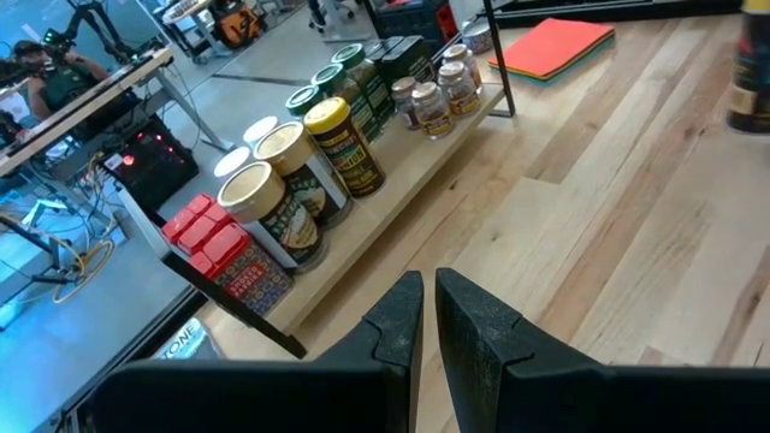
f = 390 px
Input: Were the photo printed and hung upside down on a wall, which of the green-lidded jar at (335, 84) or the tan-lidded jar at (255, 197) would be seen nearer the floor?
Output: the green-lidded jar
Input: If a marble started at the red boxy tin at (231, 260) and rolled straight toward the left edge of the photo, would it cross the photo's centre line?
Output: no
